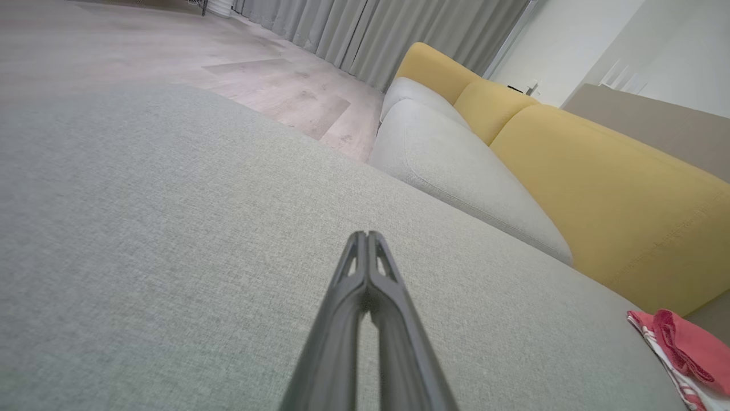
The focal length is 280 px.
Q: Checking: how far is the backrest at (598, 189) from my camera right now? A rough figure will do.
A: 0.81 meters
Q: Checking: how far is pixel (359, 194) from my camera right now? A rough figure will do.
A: 0.33 meters
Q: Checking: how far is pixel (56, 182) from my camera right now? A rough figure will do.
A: 0.18 meters
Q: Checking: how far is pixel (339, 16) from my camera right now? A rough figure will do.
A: 3.03 meters
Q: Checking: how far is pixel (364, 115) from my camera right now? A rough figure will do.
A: 2.12 meters
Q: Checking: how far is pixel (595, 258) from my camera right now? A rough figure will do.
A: 0.72 meters
